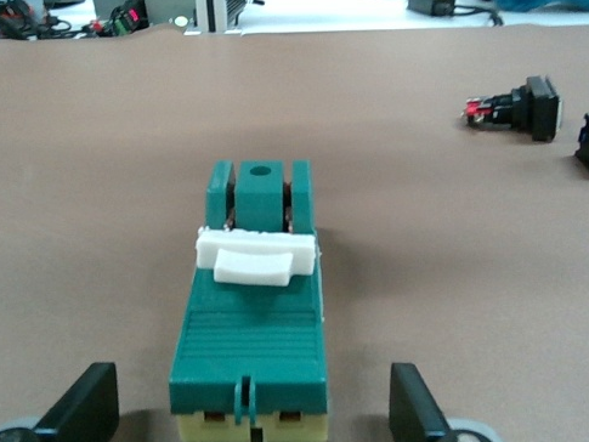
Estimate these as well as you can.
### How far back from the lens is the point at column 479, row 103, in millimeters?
351

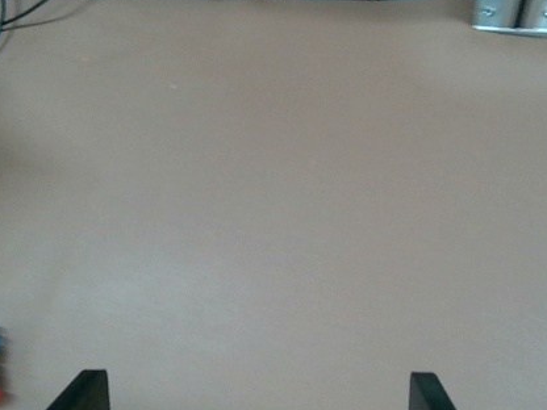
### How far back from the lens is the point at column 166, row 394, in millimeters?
458

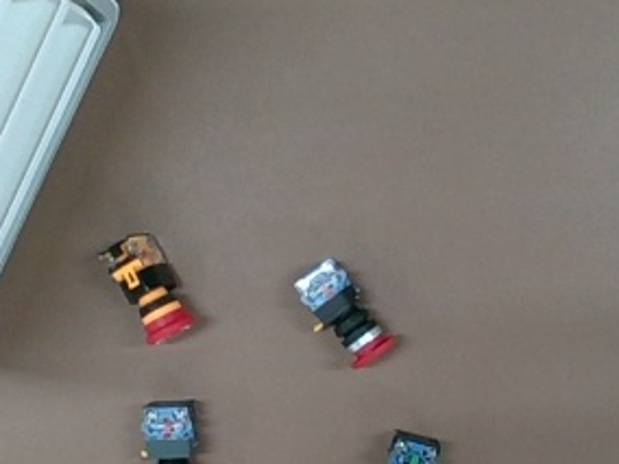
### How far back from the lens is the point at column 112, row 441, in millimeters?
629

